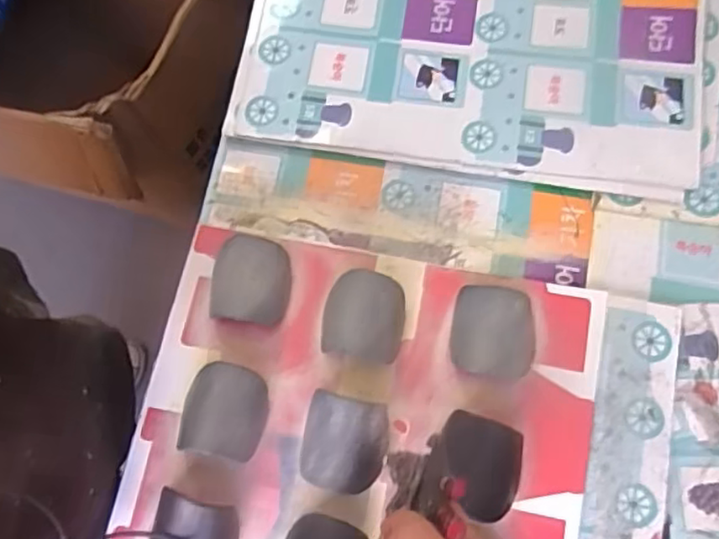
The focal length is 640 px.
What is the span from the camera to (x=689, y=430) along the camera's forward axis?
0.649 m

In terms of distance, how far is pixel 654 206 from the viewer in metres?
0.723

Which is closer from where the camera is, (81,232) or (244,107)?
(244,107)

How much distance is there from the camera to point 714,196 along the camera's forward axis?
2.380 feet

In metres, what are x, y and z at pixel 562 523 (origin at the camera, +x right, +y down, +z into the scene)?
(0.201, 0.251, 0.634)

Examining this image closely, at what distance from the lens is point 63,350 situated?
1.916ft

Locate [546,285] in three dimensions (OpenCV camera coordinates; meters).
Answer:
(0.202, 0.017, 0.694)

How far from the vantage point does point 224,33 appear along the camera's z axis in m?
1.094

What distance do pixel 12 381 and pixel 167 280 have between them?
1.160 metres

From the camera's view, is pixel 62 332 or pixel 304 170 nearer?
pixel 62 332

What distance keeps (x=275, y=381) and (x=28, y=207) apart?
130.4 cm

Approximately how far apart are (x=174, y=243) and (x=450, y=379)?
3.738ft

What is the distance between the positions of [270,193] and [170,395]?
0.253 meters

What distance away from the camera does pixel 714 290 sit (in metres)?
0.697

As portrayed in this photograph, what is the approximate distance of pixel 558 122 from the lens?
75.1cm

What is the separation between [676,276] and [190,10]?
845mm

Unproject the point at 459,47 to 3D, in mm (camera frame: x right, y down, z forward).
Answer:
(123, -274, 791)

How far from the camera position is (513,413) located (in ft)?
2.195

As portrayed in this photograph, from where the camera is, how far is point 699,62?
2.528ft

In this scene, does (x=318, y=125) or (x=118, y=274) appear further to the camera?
(x=118, y=274)

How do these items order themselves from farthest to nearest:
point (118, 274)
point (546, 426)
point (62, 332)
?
1. point (118, 274)
2. point (546, 426)
3. point (62, 332)

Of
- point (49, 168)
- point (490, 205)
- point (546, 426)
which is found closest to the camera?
point (546, 426)

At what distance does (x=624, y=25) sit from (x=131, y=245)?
129.7 centimetres
